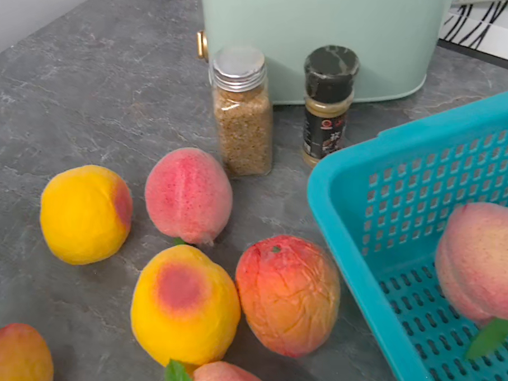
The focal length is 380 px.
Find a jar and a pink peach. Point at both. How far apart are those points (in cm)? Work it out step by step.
Jar: at (239, 69), depth ≈ 28.9 cm
Pink peach: at (504, 262), depth ≈ 22.0 cm
Gap in the image plane ≈ 19.4 cm
Depth gap = 28.9 − 22.0 = 6.9 cm
Straight-line distance = √(gap in the image plane² + depth gap²) = √(19.4² + 6.9²) = 20.6 cm
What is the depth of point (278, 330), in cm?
24.1
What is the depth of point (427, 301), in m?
0.280
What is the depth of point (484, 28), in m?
0.452
